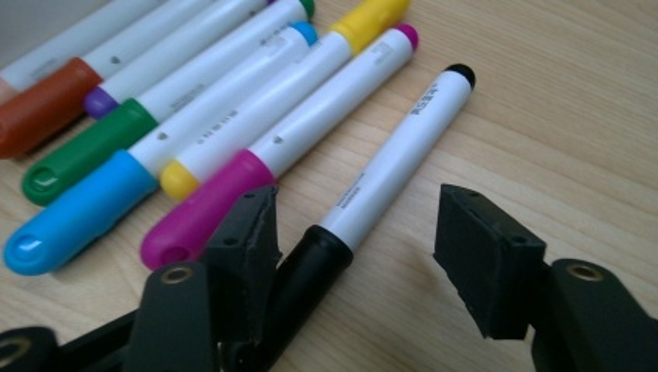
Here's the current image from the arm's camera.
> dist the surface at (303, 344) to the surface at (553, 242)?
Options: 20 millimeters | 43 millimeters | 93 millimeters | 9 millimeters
93 millimeters
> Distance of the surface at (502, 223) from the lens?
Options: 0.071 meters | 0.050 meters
0.071 meters
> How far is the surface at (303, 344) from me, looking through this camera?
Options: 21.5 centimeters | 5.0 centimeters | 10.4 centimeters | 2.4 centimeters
10.4 centimeters
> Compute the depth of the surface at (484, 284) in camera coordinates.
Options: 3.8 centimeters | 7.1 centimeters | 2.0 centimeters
7.1 centimeters
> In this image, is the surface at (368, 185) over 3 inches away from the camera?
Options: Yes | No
Yes
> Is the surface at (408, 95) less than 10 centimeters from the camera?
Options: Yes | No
No
